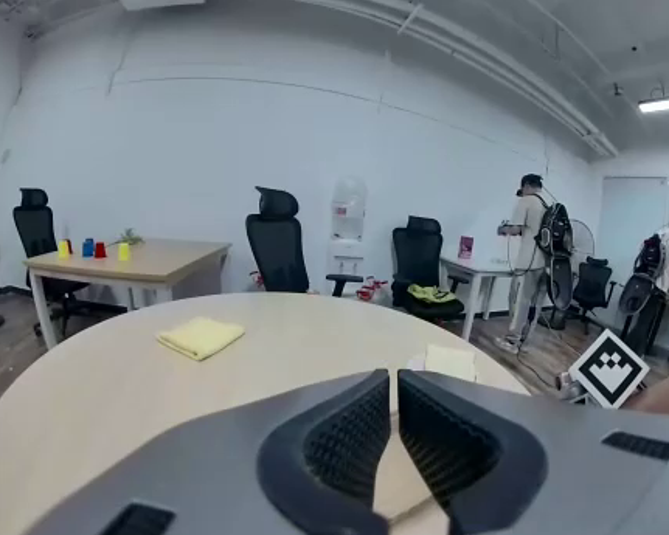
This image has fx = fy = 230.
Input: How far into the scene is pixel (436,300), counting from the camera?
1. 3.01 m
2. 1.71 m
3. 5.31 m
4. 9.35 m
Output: 2
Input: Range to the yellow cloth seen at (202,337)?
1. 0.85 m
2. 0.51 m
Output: 2
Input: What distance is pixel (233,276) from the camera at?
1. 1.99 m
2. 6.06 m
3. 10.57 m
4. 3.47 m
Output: 1
